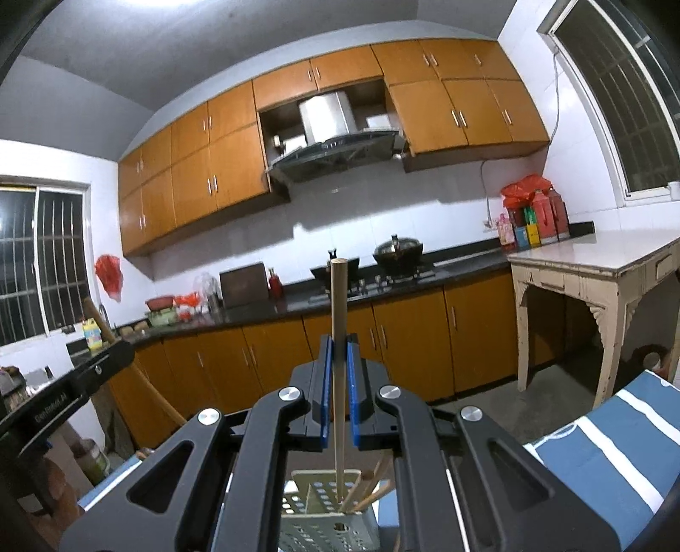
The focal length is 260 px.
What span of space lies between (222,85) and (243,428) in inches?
93.99

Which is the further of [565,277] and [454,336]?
[454,336]

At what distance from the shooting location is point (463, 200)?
1.770m

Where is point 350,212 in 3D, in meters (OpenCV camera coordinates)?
(0.078, -0.466, 1.907)

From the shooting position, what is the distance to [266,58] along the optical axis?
4.914 feet

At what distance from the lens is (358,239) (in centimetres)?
191.4

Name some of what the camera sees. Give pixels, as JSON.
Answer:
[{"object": "perforated holder", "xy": [327, 522]}]

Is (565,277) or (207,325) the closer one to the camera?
(565,277)

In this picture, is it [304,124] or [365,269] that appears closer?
[304,124]

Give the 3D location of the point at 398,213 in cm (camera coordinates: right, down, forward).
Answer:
(43.2, -45.6, 185.6)

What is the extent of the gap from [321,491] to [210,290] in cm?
211.6

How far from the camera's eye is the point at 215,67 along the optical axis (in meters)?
1.467

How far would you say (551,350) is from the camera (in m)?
1.224

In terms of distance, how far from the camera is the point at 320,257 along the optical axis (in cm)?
196.6

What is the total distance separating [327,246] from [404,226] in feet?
1.953

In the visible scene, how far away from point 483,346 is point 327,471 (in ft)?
4.465

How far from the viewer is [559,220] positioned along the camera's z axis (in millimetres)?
1323

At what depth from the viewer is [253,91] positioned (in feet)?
5.018
